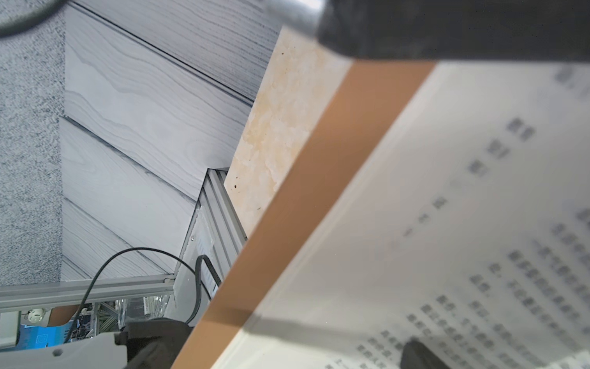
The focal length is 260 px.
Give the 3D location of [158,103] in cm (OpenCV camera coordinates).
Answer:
(-19.7, -10.8, 37.2)

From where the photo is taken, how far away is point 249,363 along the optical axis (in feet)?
0.351

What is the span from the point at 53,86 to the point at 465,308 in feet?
1.422

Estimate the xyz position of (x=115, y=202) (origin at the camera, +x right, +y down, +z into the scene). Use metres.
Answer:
(-0.298, 0.028, 0.421)

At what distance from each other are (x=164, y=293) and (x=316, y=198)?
567 mm

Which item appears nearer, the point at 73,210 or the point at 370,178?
the point at 370,178

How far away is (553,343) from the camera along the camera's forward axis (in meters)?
0.085

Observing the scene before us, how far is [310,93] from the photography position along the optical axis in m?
0.271

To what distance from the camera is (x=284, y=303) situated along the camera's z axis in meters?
0.091

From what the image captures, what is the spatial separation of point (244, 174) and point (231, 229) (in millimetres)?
77

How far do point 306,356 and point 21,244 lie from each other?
0.503 meters

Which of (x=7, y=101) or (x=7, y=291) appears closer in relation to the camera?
(x=7, y=101)

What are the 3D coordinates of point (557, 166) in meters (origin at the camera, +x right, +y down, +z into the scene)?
(0.060, -0.004, 0.063)

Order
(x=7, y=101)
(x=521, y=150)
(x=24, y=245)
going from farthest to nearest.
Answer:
(x=24, y=245)
(x=7, y=101)
(x=521, y=150)

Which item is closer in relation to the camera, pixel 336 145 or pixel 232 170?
pixel 336 145

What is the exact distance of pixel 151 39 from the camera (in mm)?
334

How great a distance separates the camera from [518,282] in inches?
3.07

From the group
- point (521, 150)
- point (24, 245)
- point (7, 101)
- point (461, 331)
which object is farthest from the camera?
point (24, 245)

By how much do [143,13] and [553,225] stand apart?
0.407 metres

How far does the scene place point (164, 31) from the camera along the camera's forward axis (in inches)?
13.19

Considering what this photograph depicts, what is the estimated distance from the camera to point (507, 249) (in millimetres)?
74

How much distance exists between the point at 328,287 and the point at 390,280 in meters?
0.020

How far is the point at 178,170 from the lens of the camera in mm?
434
